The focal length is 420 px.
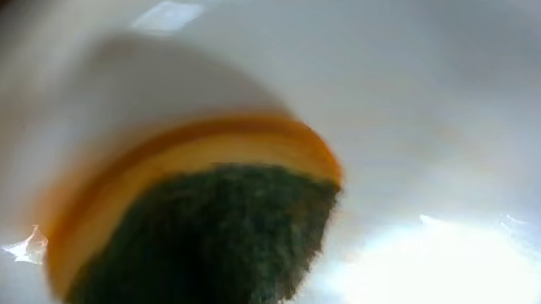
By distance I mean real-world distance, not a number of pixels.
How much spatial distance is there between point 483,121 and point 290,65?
5.6 centimetres

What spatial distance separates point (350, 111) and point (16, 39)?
7.3cm

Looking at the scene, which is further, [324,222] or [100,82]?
[324,222]

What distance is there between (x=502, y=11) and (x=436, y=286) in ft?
0.245

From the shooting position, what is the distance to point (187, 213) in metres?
0.087

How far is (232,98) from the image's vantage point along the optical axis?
0.094m

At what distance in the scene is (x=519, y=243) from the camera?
12.8cm

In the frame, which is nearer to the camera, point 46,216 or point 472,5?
point 46,216

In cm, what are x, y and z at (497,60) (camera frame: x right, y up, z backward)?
(5.8, 2.3, -11.2)

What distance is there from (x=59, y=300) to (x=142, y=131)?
1.66 inches

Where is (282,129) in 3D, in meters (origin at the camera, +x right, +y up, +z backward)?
(0.003, 0.005, -0.099)

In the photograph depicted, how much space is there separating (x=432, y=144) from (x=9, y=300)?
0.107m

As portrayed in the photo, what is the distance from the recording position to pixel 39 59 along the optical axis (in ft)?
0.258

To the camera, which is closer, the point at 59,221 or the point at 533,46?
the point at 59,221

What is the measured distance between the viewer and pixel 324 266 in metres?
0.109

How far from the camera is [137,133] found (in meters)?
0.089

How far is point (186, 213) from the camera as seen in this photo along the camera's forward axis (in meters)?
0.087

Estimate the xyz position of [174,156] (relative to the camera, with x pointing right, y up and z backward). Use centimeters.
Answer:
(-2.1, -0.1, -9.2)

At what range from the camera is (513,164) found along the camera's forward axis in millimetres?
121

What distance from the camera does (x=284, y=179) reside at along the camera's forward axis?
0.099m

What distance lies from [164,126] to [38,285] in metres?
0.044
